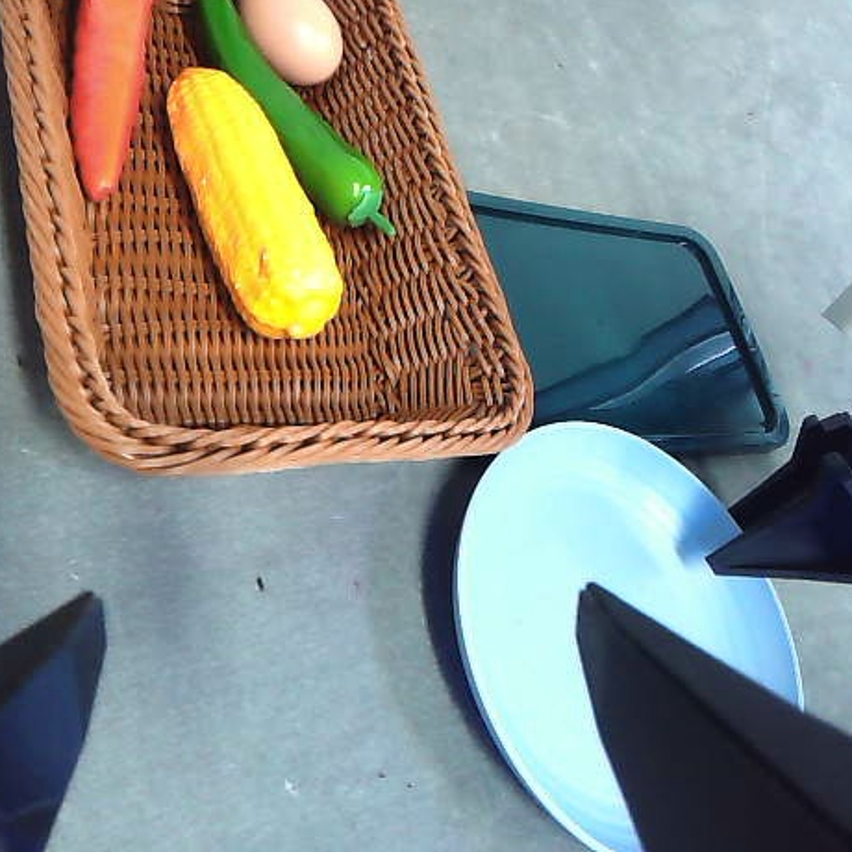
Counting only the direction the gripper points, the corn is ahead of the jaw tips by 22 cm.
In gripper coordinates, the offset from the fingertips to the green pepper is 0 cm to the left, 3 cm up and 29 cm forward.
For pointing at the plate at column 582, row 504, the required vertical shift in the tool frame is down.
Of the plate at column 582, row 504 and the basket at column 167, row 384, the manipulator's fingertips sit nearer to the basket.
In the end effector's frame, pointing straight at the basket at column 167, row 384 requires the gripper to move down.
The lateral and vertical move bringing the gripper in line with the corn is 3 cm to the left and 1 cm up.
